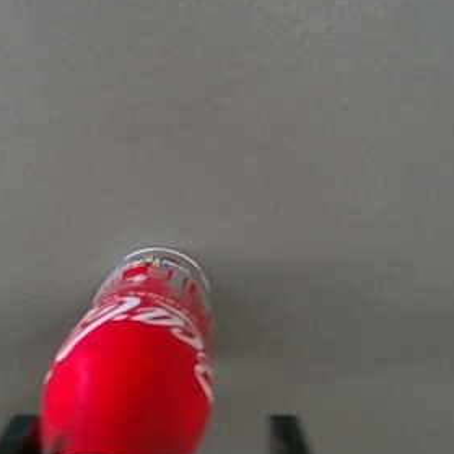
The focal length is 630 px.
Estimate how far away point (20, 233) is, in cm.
29.0
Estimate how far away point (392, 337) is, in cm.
29.6
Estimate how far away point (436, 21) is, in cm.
27.1
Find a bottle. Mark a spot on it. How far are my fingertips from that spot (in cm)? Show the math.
Where the fingertips would meet: pixel (147, 444), depth ~ 15.5 cm
Bottle: pixel (126, 399), depth ~ 14.7 cm
Forward = object depth - fingertip depth = 14.7 - 15.5 = -0.8 cm
Right of the fingertips ~ -0.4 cm
Down from the fingertips ~ -1.3 cm
Distance = sqrt(forward**2 + right**2 + down**2) = sqrt((-0.8)**2 + (-0.4)**2 + (-1.3)**2) = 1.6 cm
